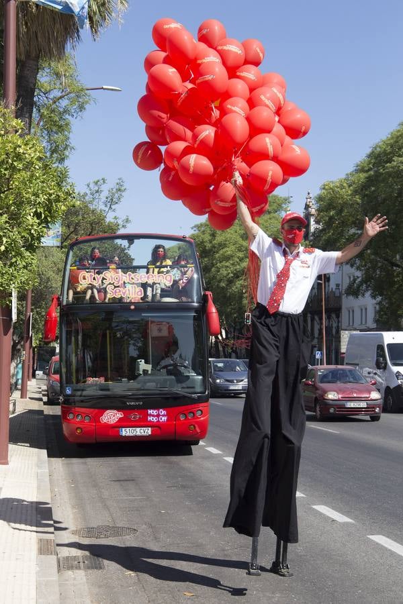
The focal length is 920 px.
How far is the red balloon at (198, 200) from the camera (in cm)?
744.1
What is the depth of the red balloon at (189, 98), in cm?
747.7
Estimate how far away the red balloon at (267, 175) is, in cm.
705.1
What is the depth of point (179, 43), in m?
7.47
